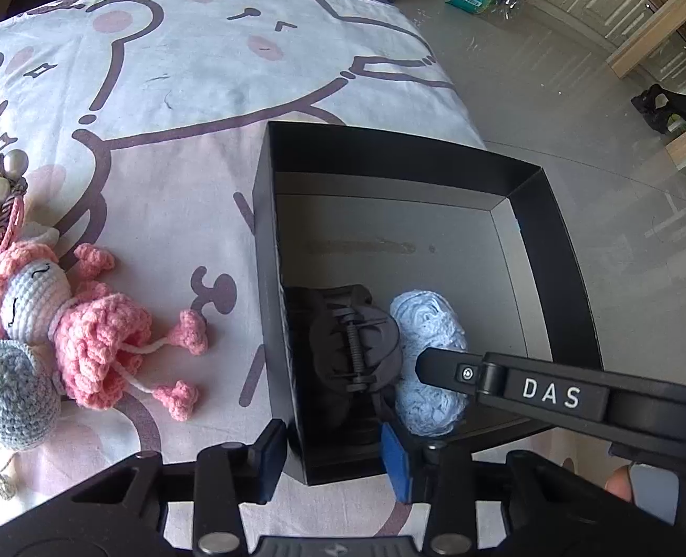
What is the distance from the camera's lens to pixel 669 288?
0.745 meters

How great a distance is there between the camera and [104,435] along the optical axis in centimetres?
16.9

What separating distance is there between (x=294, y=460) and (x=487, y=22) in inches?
48.76

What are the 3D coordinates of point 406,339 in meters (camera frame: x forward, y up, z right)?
(0.204, -0.032, 0.033)

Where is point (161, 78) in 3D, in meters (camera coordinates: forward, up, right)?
(0.274, 0.174, -0.148)

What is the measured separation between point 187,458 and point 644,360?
0.810 metres

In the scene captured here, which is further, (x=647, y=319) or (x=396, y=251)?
(x=647, y=319)

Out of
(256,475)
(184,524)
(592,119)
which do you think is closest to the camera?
(256,475)

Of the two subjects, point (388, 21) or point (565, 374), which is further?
point (388, 21)

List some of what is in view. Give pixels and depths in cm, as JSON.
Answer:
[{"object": "pink crocheted doll", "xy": [72, 322], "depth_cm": 15.1}, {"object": "black open box", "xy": [540, 200], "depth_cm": 25.4}]

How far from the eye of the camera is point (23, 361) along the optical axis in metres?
0.131

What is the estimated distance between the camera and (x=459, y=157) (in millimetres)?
239

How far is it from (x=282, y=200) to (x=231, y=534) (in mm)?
216

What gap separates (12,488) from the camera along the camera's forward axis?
13.4 centimetres

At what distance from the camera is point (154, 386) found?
0.181 meters

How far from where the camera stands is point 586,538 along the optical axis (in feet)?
0.160

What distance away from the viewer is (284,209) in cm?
24.9

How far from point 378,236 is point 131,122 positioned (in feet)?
0.669
